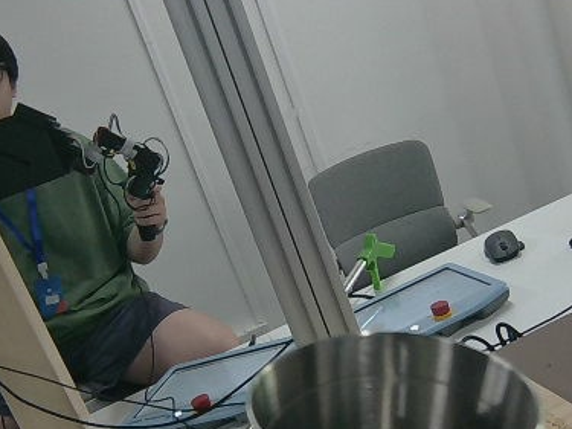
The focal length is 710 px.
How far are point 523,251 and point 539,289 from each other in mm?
211

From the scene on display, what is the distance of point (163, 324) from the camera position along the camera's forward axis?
1.53 meters

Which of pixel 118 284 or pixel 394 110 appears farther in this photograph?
pixel 394 110

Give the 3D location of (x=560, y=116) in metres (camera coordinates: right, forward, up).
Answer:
(1.023, 2.614, 0.365)

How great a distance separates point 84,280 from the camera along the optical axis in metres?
1.64

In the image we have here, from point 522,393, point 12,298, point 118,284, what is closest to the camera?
point 522,393

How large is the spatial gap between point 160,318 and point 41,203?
38.0 centimetres

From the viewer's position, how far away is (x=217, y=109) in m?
0.64

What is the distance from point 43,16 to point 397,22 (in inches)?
50.16

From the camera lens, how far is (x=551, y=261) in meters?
1.21

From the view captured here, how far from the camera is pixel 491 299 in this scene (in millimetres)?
1078

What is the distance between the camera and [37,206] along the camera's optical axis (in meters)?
1.63

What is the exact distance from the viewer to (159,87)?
8.490ft

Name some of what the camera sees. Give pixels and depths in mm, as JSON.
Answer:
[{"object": "operator", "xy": [101, 249], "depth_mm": 1675}]

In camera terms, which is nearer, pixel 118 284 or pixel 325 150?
pixel 118 284

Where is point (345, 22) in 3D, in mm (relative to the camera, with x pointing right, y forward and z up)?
(225, 2701, 720)

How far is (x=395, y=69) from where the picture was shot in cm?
276.5

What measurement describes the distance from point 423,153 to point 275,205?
180.4 cm
